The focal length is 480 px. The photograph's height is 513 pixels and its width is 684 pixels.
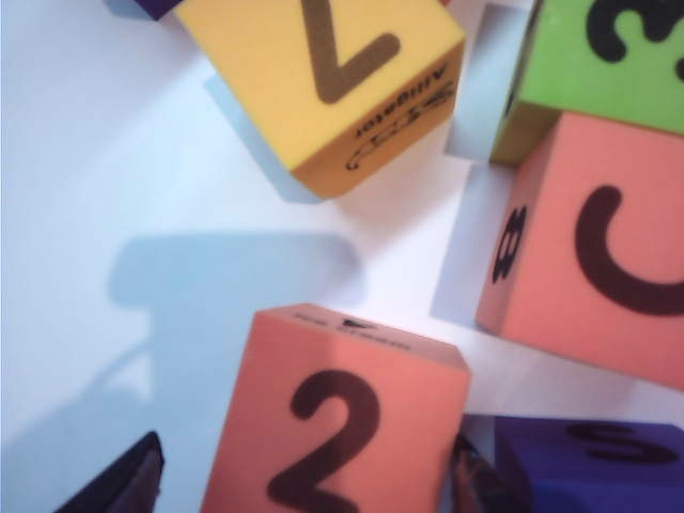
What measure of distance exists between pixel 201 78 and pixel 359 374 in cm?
12.1

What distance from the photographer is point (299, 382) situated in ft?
0.346

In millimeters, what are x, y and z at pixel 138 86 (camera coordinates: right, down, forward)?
(-75, -61, 172)

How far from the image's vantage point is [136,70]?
172mm

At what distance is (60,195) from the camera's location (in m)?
0.173

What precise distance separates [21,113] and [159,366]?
0.106 meters

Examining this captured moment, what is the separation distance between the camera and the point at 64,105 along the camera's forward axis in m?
0.175

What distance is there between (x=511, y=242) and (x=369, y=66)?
0.177 feet

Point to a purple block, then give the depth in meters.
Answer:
(599, 461), 0.111 meters

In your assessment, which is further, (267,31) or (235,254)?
(235,254)

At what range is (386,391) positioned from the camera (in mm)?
103

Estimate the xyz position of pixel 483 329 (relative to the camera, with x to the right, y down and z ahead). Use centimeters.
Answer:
(4.1, 2.2, 15.1)

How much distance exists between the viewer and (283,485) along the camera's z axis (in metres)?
0.104

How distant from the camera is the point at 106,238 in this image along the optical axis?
0.170 metres

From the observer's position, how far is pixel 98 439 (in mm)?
166

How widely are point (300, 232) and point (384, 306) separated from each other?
3.7 centimetres

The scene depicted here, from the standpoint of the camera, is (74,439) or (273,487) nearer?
(273,487)

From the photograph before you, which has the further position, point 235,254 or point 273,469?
point 235,254
